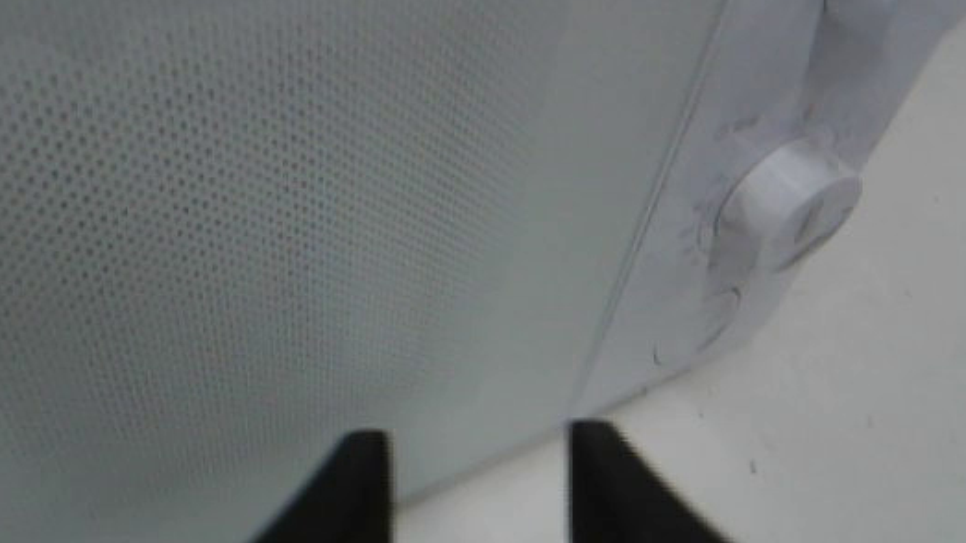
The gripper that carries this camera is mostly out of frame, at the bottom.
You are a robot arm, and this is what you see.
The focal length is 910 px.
My fingers reach the microwave seen at 265,178 once I move 3.7 cm left, 3.5 cm up and 5.7 cm forward.
